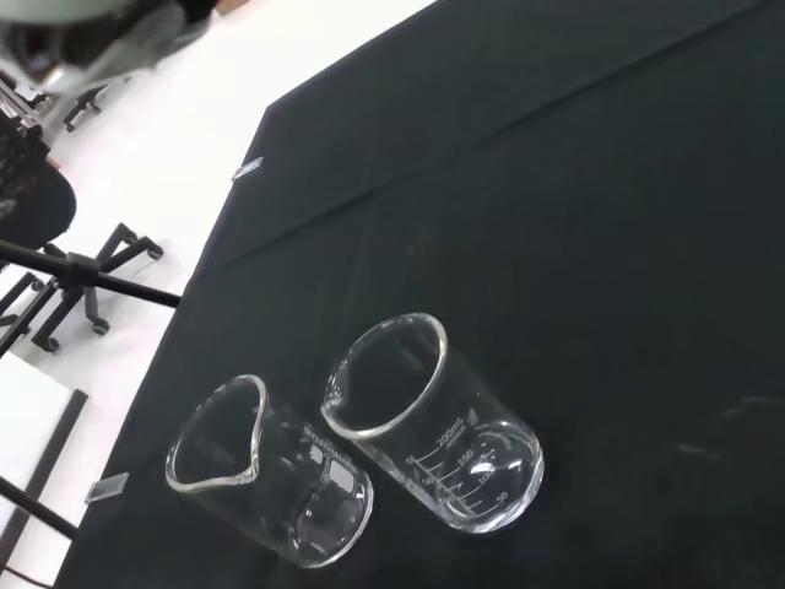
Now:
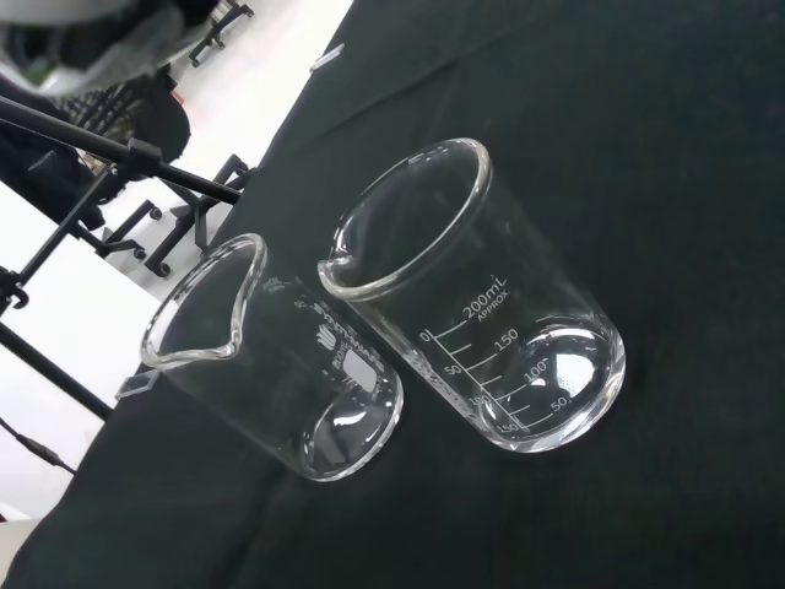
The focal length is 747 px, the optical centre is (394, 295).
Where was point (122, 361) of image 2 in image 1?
[17, 445]
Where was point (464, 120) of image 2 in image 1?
[389, 247]
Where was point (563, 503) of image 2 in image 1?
[510, 570]
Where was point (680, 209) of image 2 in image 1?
[569, 338]
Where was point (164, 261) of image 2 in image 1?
[52, 336]
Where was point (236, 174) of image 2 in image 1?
[125, 244]
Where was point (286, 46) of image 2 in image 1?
[167, 112]
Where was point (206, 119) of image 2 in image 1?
[86, 185]
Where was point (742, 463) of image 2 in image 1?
[628, 531]
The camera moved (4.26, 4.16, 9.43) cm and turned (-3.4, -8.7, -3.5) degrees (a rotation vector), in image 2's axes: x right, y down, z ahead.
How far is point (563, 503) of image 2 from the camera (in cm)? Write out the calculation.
Same point in image 1: (510, 570)
Lens distortion: small
With the camera's turn undone = (510, 570) rotated by (3.4, 8.7, 3.5) degrees = (610, 539)
Parallax in x = 610 − 563 = 47 px
Pixels from centre = 610 − 394 = 216 px
Depth = (focal length × move right − pixels from centre × move ahead) / parallax = (747 × 4.26 − 216 × 9.43) / 47 = (3182.22 − 2036.88) / 47 = 1145.34 / 47 = 24.4 cm
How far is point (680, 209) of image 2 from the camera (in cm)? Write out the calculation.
Same point in image 1: (569, 338)
Lens distortion: small
With the camera's turn undone = (569, 338) rotated by (3.4, 8.7, 3.5) degrees = (692, 309)
Parallax in y = 309 − 209 = 100 px
Pixels from centre = 309 − 295 = 14 px
Depth = (focal length × move down − pixels from centre × move ahead) / parallax = (747 × 4.16 − 14 × 9.43) / 100 = (3107.52 − 132.02) / 100 = 2975.5 / 100 = 29.8 cm
